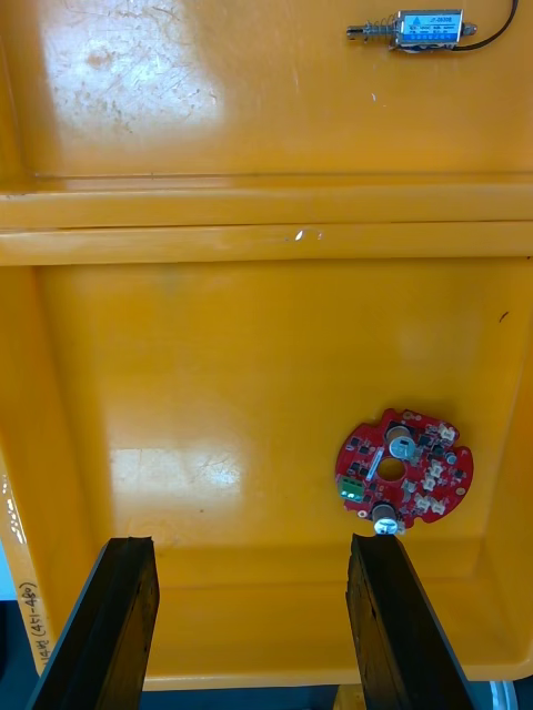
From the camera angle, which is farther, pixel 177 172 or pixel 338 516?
pixel 338 516

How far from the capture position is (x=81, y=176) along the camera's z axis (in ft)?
0.778

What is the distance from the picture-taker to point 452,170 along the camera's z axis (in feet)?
0.780

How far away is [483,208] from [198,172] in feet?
0.469

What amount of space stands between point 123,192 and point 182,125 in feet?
0.239

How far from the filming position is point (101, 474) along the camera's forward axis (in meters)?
0.307

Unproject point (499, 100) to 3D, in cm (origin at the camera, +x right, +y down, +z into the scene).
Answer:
(12.7, -12.8, 22.6)

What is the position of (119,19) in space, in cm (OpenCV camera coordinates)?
(-6.7, -15.9, 21.1)

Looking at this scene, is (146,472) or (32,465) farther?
(146,472)

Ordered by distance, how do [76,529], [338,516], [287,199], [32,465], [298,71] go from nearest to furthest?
[287,199] < [298,71] < [32,465] < [76,529] < [338,516]

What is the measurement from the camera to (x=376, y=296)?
0.262 m

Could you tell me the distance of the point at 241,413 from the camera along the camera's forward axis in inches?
11.44

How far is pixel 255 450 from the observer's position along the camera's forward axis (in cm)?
30.2

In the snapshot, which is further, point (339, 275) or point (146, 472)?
point (146, 472)

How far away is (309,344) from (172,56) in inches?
6.80

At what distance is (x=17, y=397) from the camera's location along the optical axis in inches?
9.37

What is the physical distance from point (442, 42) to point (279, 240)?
12.7 cm

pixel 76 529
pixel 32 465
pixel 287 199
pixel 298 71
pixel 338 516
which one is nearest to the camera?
pixel 287 199

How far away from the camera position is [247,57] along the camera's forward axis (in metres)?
0.218

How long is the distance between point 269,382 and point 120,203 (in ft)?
0.478

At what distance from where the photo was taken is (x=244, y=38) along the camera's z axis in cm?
21.4

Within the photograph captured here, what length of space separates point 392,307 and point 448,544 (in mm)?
202

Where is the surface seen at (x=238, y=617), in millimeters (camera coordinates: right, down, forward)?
(-13, 206, 325)
